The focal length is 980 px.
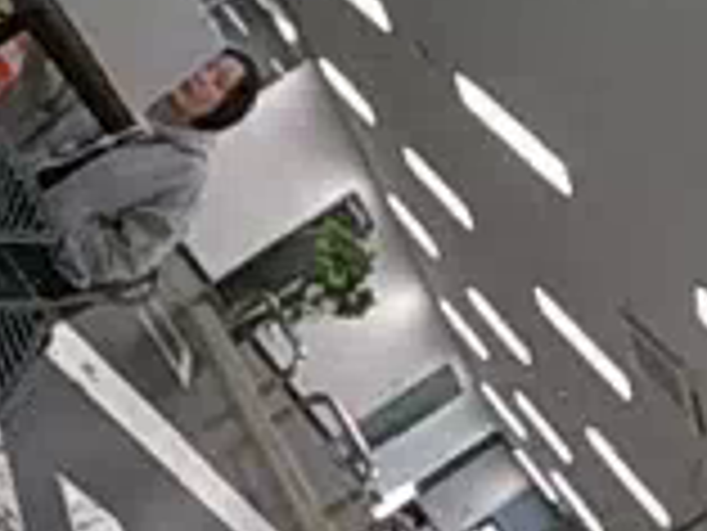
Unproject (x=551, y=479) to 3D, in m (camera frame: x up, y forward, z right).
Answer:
(-1.751, 7.989, 1.618)

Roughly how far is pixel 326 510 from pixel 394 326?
5.359ft

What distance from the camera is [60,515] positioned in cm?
313.5

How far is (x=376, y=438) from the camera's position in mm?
8130

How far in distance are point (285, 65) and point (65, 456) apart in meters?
5.690

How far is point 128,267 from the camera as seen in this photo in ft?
8.326

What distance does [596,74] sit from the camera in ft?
14.677

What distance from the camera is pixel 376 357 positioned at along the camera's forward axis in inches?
327.20

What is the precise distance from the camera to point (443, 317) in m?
8.417

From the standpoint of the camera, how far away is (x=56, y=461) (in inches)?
134.82

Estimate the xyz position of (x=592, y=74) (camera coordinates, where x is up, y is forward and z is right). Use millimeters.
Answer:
(883, 4505, 1100)

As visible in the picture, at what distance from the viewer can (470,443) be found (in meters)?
8.087

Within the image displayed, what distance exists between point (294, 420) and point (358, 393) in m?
0.573

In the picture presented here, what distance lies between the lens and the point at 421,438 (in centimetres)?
811.8

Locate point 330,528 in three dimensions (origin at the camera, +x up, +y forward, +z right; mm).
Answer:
(-2069, 7675, -177)
